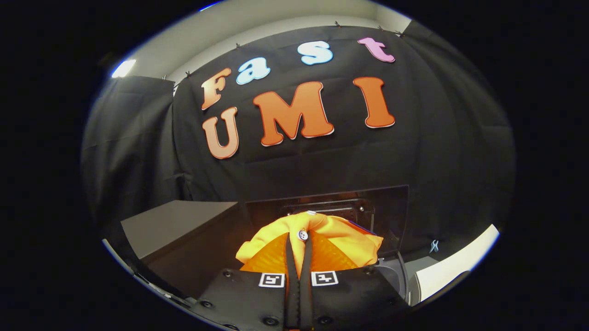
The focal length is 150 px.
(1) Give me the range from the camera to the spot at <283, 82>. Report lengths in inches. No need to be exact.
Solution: About 27 inches.
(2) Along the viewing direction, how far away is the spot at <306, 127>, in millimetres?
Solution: About 705 millimetres.
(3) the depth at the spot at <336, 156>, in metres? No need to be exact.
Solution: About 0.71 metres.
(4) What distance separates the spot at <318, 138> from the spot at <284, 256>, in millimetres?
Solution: About 670 millimetres.
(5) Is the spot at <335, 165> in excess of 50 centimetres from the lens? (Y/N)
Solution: Y.
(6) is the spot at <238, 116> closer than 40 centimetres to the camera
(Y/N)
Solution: N.
